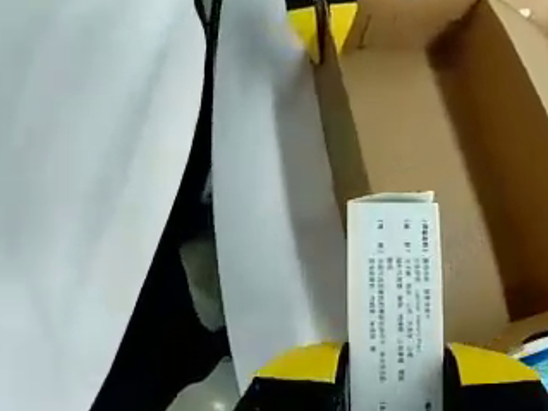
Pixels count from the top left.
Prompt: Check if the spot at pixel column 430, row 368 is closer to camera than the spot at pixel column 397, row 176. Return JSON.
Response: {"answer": true}

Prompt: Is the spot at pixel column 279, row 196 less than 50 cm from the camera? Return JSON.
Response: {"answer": true}

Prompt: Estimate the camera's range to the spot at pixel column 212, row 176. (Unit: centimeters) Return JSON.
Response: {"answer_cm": 29.7}

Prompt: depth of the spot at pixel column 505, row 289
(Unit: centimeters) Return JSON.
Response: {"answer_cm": 25.6}

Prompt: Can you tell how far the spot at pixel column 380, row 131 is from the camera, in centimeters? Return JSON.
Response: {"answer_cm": 30.2}

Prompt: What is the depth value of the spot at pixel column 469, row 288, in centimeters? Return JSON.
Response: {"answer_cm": 25.9}

